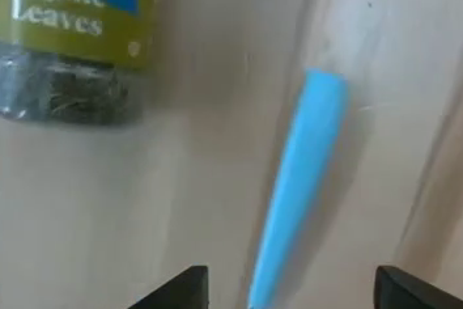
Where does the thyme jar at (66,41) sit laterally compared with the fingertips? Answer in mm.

54 mm to the left

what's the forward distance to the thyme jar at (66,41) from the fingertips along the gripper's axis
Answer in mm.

7 mm

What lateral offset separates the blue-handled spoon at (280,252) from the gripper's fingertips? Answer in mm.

2 mm to the left

